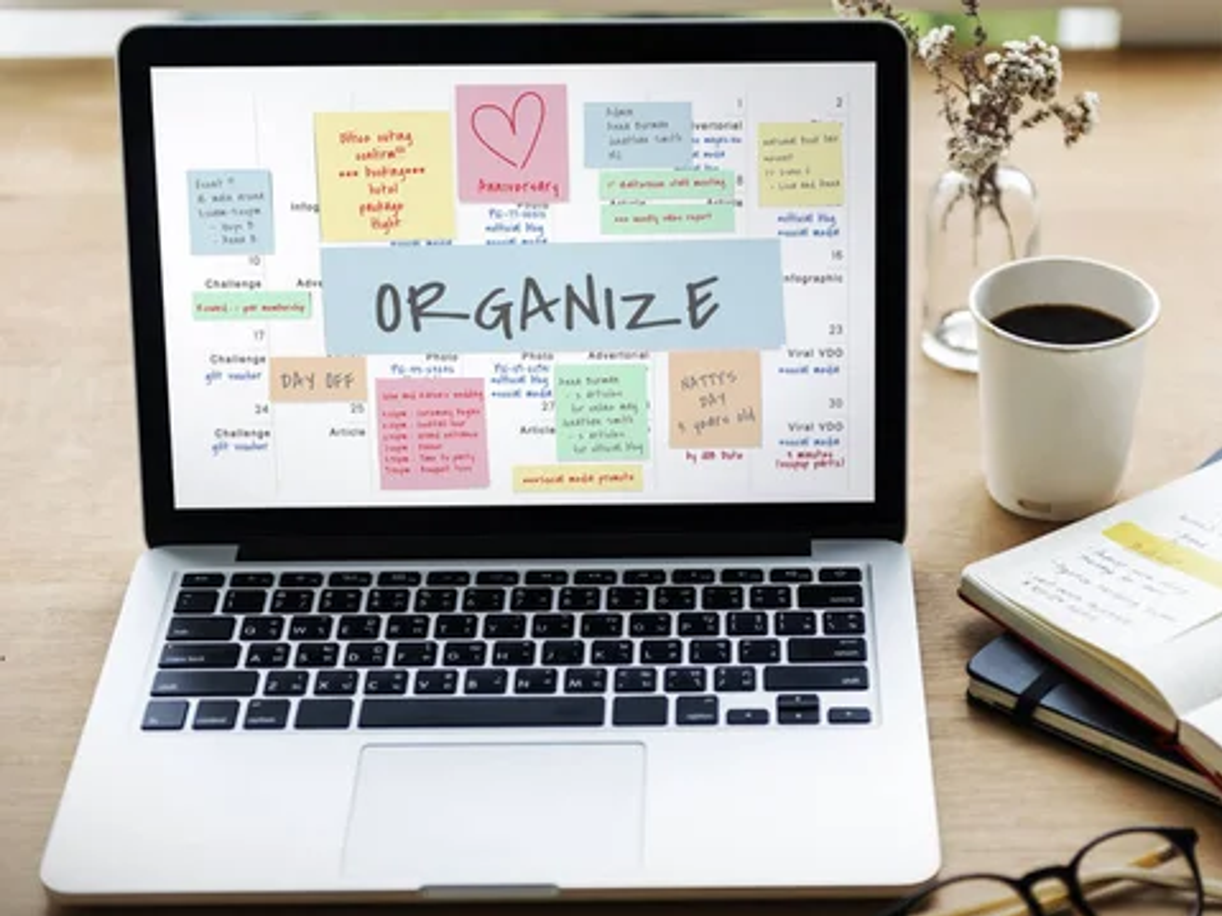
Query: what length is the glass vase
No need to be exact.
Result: Estimated 0.1m.
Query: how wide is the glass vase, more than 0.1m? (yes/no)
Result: No.
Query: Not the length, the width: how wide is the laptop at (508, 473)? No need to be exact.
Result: Somewhere near 0.3m.
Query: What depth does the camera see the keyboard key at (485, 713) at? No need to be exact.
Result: 1.2m, roughly.
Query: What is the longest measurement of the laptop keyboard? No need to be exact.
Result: 0.3m, roughly.
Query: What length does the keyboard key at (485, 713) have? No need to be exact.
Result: I'd say 0.1m.
